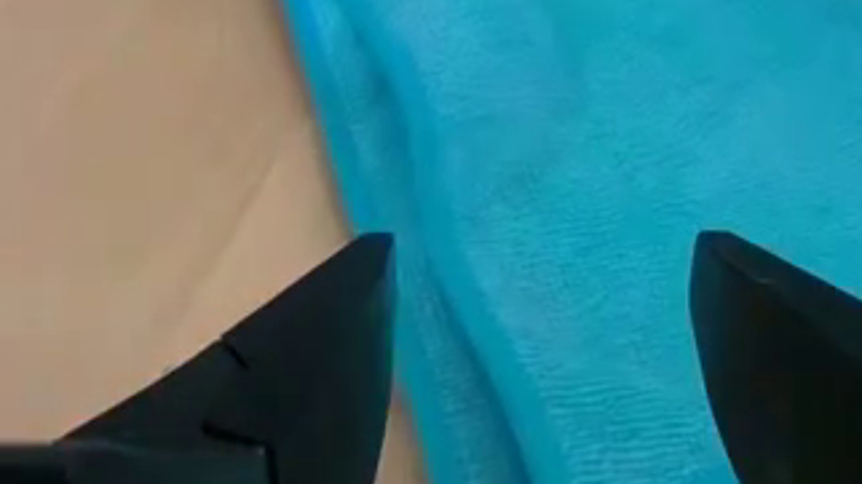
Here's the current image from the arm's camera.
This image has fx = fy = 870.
Operator: would 4.7 cm of forward travel leave the gripper short of the teal towel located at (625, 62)
(A) No (B) Yes
Robot: B
Operator: Is the target, the teal towel, left or right of where the fingers are?
(A) left (B) right
Robot: B
